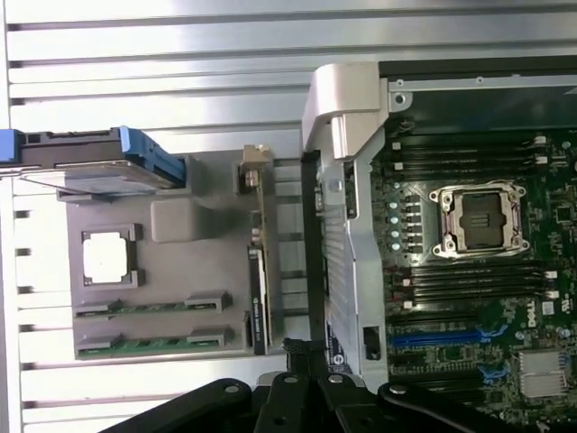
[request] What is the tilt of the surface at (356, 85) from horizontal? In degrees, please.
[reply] 3°
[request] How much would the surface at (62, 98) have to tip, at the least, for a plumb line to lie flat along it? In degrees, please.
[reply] 90°
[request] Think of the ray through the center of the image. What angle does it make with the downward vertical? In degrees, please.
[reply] 3°
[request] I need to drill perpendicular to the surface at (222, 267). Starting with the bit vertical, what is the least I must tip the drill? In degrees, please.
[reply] 2°
